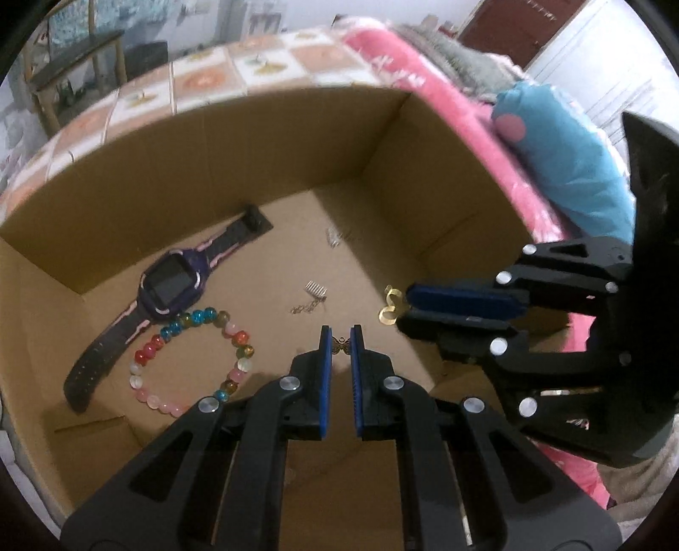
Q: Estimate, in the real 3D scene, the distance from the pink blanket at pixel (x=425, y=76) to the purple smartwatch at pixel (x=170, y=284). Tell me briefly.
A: ~19 inches
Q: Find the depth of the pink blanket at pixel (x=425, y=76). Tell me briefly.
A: 14 inches or so.
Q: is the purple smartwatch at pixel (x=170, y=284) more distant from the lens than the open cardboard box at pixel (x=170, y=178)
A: Yes
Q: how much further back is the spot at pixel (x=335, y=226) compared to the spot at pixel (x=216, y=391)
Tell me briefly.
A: Something like 3 inches.
